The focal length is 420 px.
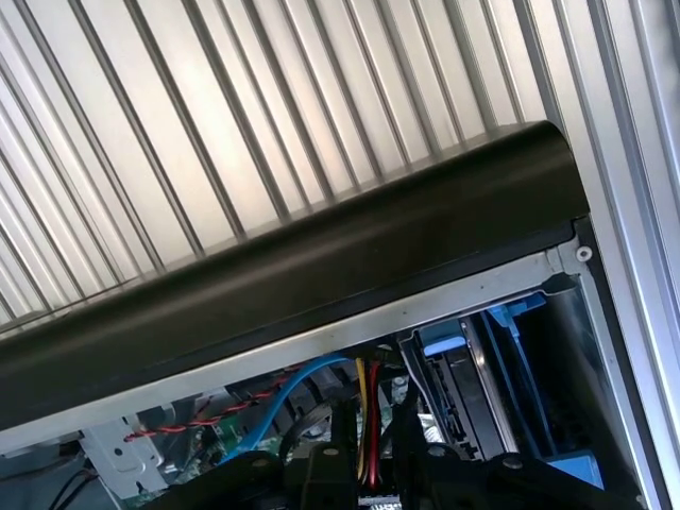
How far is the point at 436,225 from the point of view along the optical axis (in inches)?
5.51

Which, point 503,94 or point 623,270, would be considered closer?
point 503,94

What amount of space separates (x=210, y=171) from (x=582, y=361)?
277 millimetres

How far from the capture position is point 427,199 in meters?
0.140

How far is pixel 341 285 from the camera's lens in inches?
5.89

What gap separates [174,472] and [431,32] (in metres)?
0.302

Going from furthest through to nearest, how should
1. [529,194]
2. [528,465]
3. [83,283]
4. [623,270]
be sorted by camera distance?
1. [83,283]
2. [623,270]
3. [529,194]
4. [528,465]

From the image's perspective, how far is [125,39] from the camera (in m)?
0.306

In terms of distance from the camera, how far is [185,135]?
320mm

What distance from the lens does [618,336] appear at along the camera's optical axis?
143 mm

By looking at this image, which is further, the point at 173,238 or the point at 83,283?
the point at 83,283

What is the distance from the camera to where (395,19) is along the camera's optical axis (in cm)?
27.9

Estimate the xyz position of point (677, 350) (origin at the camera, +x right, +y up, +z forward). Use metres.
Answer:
(0.259, -0.069, 0.316)

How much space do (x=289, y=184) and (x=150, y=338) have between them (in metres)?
0.180

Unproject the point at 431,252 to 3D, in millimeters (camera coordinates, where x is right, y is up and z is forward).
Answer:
(31, 3, 142)

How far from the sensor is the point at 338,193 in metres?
0.317

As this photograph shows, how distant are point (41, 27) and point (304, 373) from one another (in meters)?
0.327

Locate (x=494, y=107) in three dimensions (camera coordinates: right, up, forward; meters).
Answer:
(0.107, 0.105, 0.286)

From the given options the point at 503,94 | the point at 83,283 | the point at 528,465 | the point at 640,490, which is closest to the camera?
the point at 528,465

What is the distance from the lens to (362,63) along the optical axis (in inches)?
11.37

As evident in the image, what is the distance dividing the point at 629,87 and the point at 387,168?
16.7 cm

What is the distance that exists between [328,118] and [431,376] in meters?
0.202

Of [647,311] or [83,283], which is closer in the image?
[647,311]
